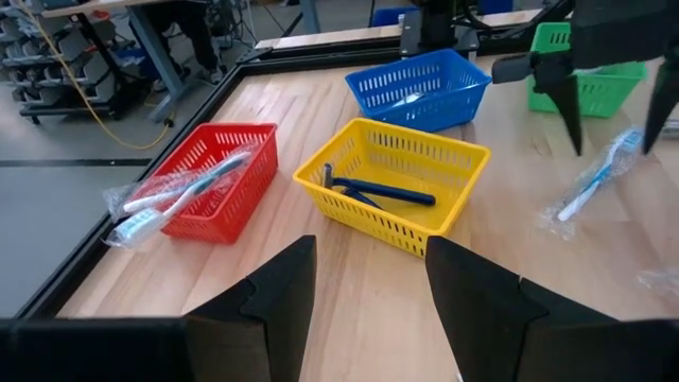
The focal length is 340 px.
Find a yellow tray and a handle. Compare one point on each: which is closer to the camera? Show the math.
Yellow tray: at (380, 153), depth ≈ 38.2 cm
Handle: at (414, 196), depth ≈ 33.8 cm
Compare the depths: 33.8 < 38.2
Answer: handle
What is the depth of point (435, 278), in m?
0.10
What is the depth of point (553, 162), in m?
0.36
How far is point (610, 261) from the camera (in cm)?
27.1
